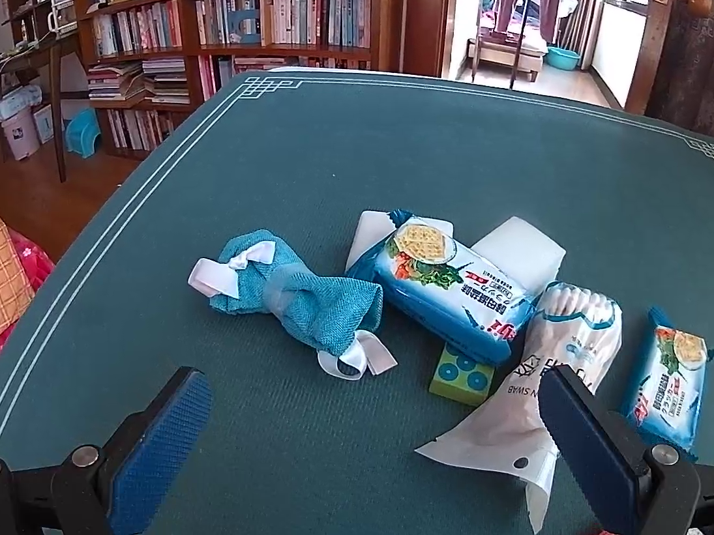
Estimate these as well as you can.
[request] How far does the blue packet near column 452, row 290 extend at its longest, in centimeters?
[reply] around 8.4 cm
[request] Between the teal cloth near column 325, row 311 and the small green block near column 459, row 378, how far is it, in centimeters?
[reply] Straight line: 7.4 cm.
